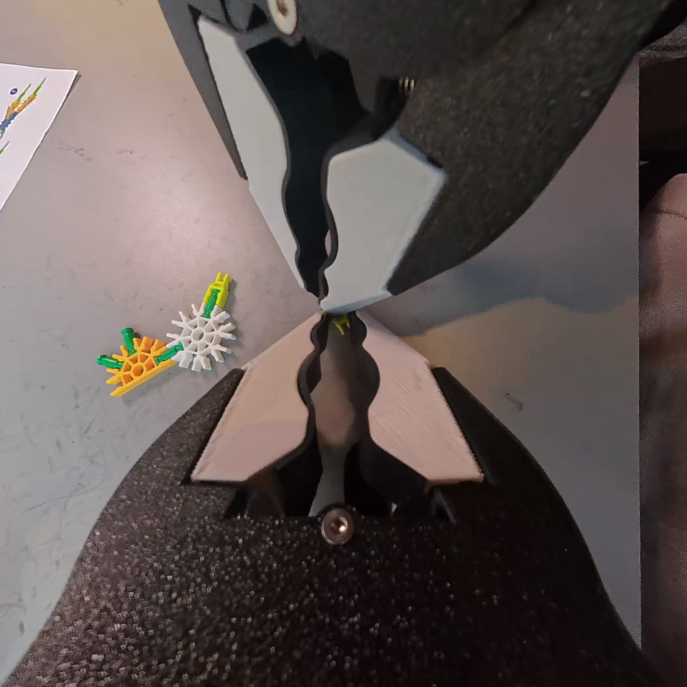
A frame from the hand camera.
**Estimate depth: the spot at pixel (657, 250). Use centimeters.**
About 14.4 centimeters

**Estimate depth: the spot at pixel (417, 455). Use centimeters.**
About 6.9 centimeters

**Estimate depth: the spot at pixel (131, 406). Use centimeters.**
About 16.0 centimeters

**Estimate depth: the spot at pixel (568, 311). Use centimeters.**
About 14.0 centimeters

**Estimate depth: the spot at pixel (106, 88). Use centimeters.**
About 21.9 centimeters

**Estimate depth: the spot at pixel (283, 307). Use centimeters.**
About 16.1 centimeters

